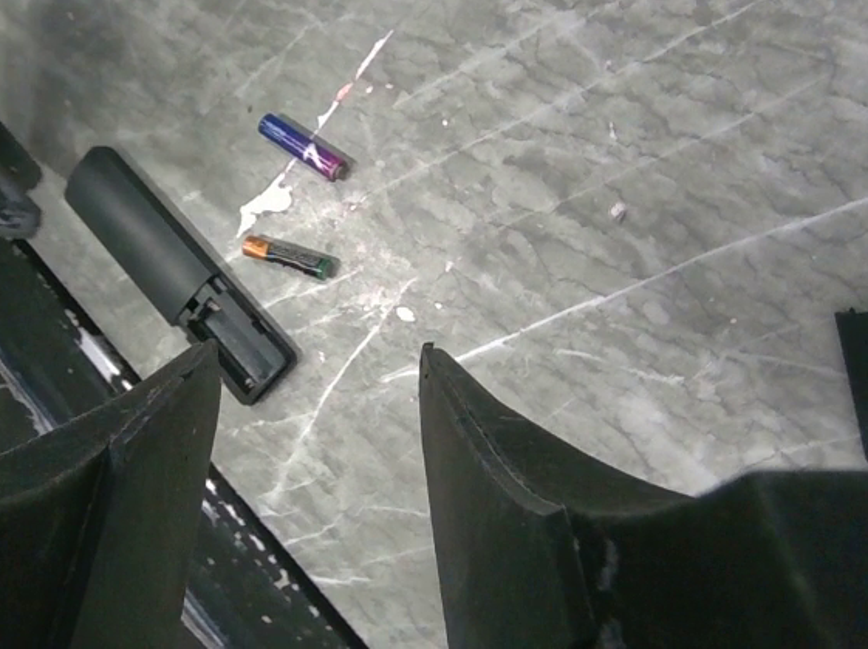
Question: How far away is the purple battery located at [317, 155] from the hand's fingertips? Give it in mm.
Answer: Roughly 156 mm

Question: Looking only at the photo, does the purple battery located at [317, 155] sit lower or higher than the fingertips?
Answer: Higher

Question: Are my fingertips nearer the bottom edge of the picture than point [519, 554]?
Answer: No

